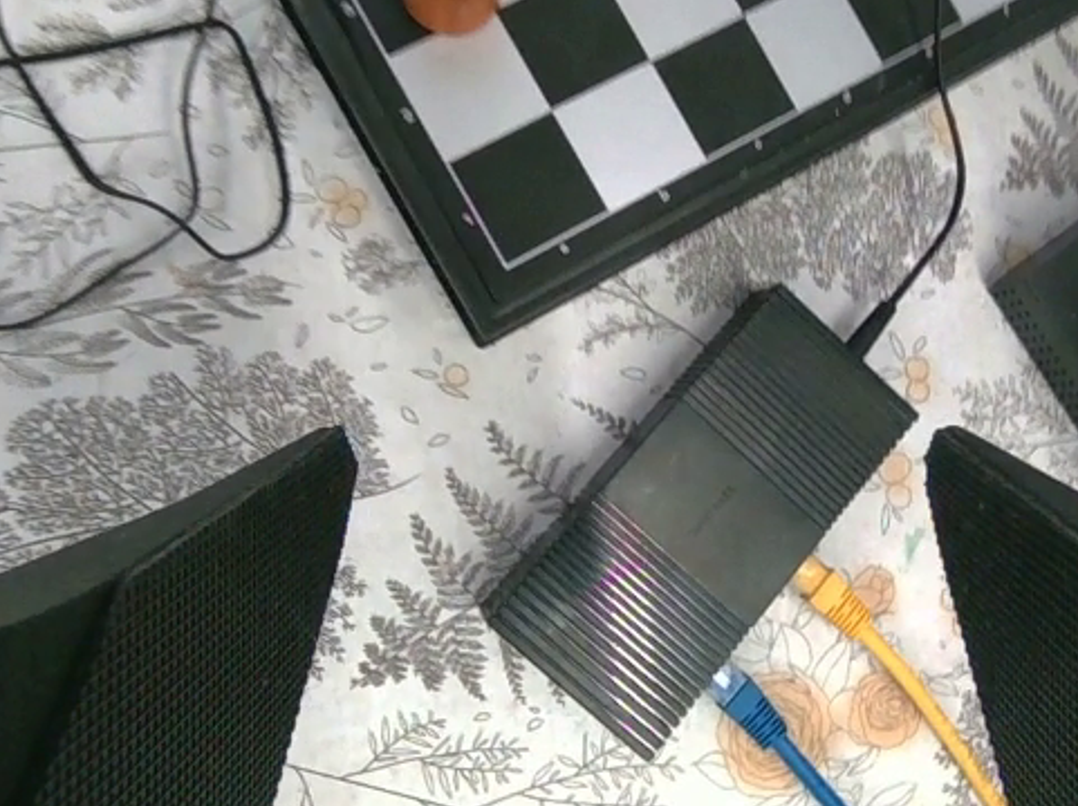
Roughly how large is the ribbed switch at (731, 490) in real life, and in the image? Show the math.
Real size ~ 13.9 cm
Endpoints: (561, 686), (857, 347)
Size in the image = sqrt((857 - 561)**2 + (686 - 347)**2) = 450 px
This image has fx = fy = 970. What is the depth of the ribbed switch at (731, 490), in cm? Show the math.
Distance = focal length * real size / size in the image = 970 * 13.9 / 450 = 30.0 cm
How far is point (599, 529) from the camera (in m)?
0.29
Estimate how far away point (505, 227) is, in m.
0.28
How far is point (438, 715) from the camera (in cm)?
29.9
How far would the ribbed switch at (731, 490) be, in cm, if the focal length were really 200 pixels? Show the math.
Distance = focal length * real size / size in the image = 200 * 13.9 / 450 = 6.2 cm
